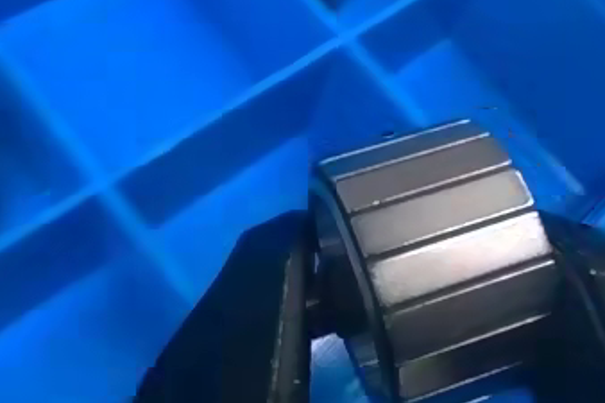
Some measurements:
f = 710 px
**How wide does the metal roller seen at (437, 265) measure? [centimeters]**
2.8 cm

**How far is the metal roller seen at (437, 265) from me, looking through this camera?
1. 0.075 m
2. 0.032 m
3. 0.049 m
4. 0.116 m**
1. 0.075 m

